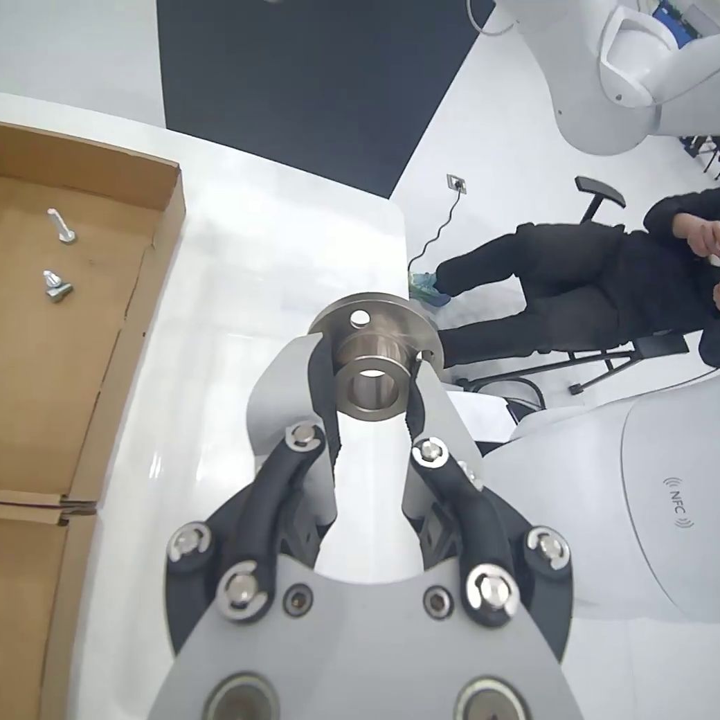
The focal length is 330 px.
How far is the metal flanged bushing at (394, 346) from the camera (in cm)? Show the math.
Real size ≈ 4.0 cm
Endpoints: (334, 369), (435, 332)
Apparent size = √((435 - 334)² + (369 - 332)²) = 108 px
Depth = focal length · real size / apparent size = 330 · 4.0 / 108 = 12.2 cm
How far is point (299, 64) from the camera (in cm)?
80.9
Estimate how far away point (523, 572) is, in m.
0.071
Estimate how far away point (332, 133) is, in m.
0.982
